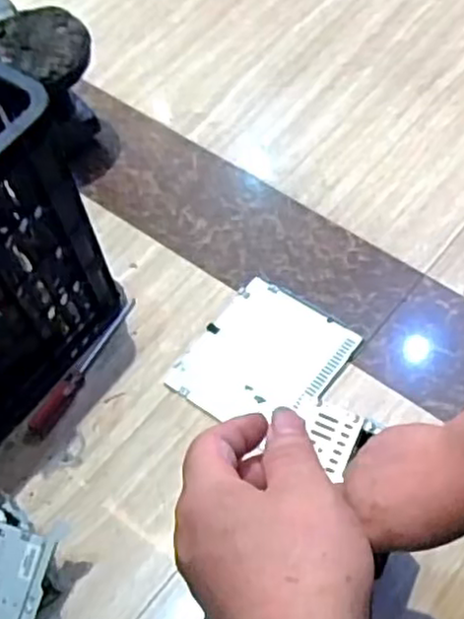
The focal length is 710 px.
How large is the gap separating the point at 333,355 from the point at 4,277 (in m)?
0.357

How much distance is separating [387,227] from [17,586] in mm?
602

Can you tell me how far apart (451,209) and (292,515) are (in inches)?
29.46

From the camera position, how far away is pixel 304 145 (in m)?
1.010

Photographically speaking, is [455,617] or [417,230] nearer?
[455,617]

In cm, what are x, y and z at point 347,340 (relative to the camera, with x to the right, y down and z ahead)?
(13.5, 3.9, 82.5)

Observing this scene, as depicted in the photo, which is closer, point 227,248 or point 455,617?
point 455,617

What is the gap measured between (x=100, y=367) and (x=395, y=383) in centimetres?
34.1

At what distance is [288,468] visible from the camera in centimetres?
26.8

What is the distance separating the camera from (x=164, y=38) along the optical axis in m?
1.163

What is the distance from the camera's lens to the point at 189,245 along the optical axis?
93.4cm

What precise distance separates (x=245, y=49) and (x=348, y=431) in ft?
2.416

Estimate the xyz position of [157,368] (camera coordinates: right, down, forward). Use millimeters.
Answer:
(-86, 72, 834)

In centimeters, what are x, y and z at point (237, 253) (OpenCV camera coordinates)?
(0.9, -6.3, 91.8)

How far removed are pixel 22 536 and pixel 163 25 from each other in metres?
0.813

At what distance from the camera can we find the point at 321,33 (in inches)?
44.26

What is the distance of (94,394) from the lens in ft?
2.697

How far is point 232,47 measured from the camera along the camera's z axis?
1.128m

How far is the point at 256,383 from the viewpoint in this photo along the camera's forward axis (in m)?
0.807

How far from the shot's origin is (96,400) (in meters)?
0.821
